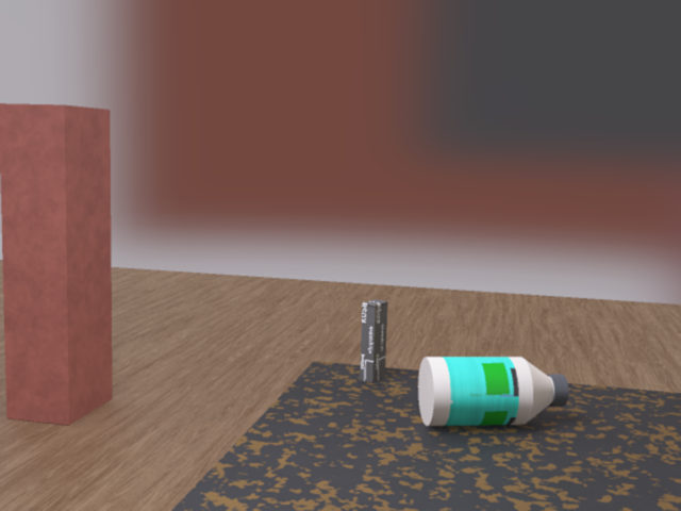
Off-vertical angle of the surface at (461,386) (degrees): 24
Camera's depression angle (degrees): 8
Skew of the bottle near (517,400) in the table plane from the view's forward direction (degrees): 83
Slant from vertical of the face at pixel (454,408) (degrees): 12
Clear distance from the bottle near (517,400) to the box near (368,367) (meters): 0.100
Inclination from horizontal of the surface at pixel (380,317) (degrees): 90
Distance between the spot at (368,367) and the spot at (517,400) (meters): 0.196
